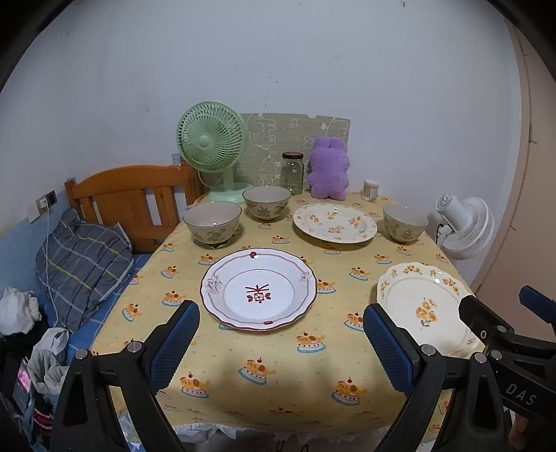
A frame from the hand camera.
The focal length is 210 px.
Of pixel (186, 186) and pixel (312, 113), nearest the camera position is pixel (312, 113).
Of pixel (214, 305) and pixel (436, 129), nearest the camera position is pixel (214, 305).
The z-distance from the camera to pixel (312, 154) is 677 millimetres.
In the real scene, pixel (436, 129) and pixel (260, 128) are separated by 718 millimetres, point to point.
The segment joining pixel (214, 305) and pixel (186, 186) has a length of 649 millimetres.
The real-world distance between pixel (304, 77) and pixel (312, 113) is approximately 141 millimetres.
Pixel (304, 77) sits 574 millimetres from the camera.
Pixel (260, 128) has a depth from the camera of 685 millimetres.
